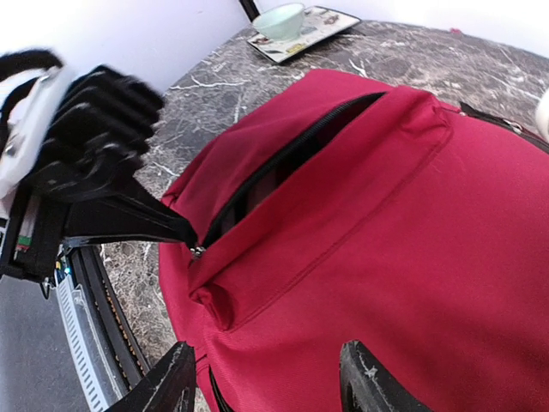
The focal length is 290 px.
**Length of the straight line joining point <285, 344> and point <59, 385>, in millimetres?**
It comes to 405 mm.

**Say the depth of point <322, 206>. Answer in millimetres.**
I'd estimate 199 mm.

**Quick check: how far is point <297, 370> from point <253, 78>, in millimetres?**
That's roughly 529 mm.

**What's the spatial distance between point <375, 74> and point <172, 321>, in millimetres?**
Around 440 mm, point to point.

**How much farther from the camera is point <375, 74> than point <297, 370>, in millimetres?**
Roughly 250 mm.

**How far from the camera would you say point <285, 344> is, in millimetres?**
171 mm or so.

